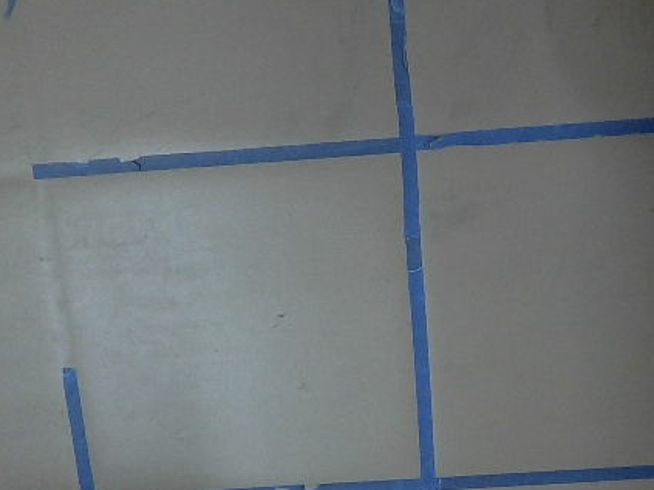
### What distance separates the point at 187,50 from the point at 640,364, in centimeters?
36.5 centimeters

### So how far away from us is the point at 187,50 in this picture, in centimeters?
47.6 centimeters

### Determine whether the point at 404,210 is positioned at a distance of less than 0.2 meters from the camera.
nope

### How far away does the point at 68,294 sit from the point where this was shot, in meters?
0.511 meters

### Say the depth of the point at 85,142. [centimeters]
49.3 centimeters

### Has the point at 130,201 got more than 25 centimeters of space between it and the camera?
yep

